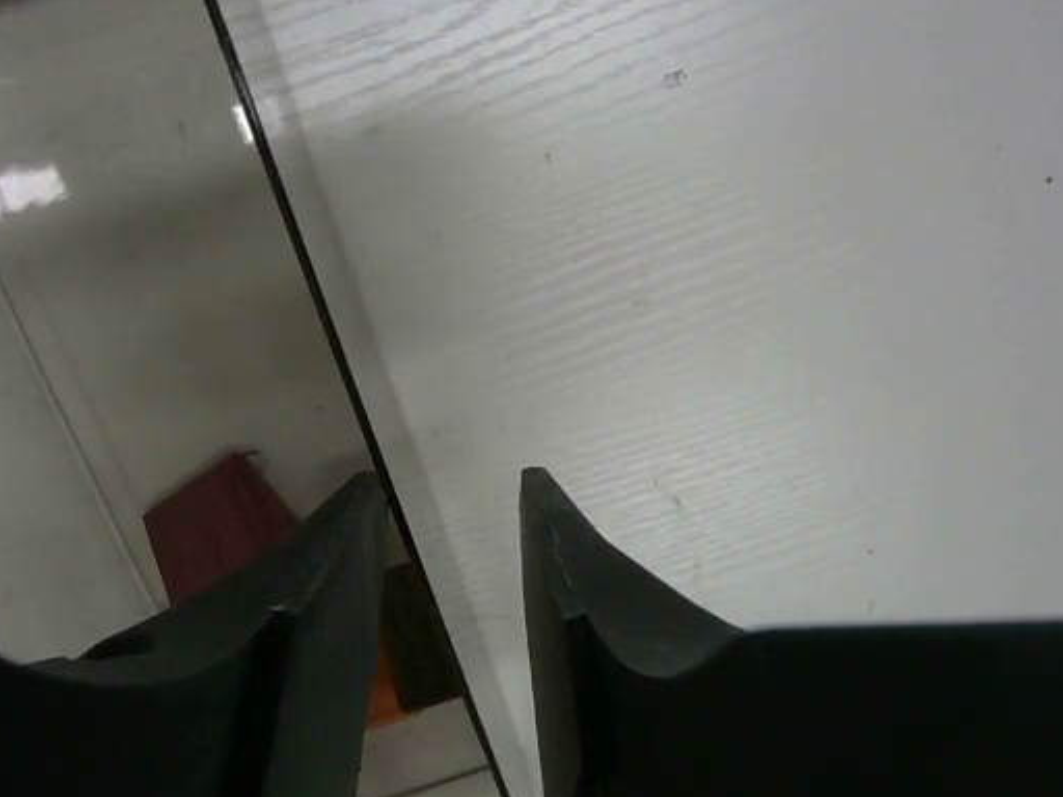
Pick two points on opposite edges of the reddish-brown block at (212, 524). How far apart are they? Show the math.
Physical size ≈ 3.3 cm
Edges: (158, 562), (269, 485)
Apparent size = √((269 - 158)² + (562 - 485)²) = 135 px
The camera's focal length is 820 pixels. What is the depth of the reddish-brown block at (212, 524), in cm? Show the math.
Depth = focal length × physical size / apparent size = 820 × 3.3 / 135 = 20.0 cm
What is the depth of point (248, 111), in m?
0.18
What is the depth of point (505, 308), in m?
0.19
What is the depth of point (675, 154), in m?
0.19
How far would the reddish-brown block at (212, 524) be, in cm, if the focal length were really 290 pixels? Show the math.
Depth = focal length × physical size / apparent size = 290 × 3.3 / 135 = 7.1 cm
